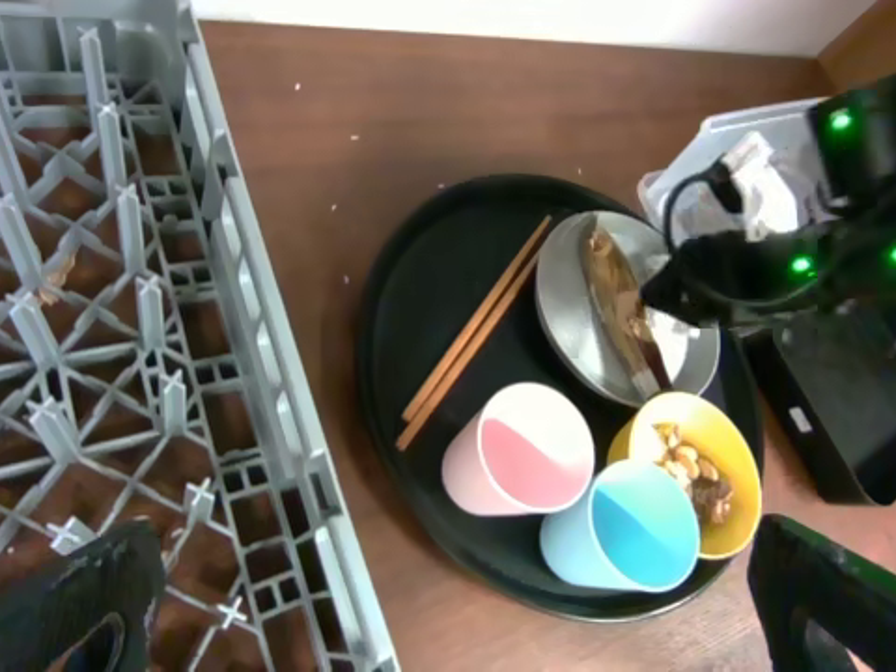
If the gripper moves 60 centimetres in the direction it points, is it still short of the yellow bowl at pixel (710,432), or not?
Nope.

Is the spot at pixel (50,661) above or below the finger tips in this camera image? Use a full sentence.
The spot at pixel (50,661) appears below the finger tips in the camera image.

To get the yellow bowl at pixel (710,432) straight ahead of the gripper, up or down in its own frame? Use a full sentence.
In the tool frame, the vertical direction toward the yellow bowl at pixel (710,432) is down.

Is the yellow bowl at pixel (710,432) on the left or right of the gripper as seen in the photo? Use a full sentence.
The side of the gripper that the yellow bowl at pixel (710,432) is on is the right.

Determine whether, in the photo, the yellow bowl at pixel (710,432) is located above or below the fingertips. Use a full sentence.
The yellow bowl at pixel (710,432) appears above the fingertips in the photo.

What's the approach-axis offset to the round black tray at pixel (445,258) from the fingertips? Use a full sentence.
The remaining forward travel before the fingers are even with the round black tray at pixel (445,258) is 39.7 centimetres.

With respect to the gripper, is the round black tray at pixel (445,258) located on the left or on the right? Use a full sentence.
The side of the gripper that the round black tray at pixel (445,258) is on is the left.

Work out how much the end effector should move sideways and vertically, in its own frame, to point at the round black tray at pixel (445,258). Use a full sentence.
In the gripper's own frame, pointing the fingers straight at the round black tray at pixel (445,258) calls for a shift of 1.3 centimetres to the left and 8.6 centimetres down.

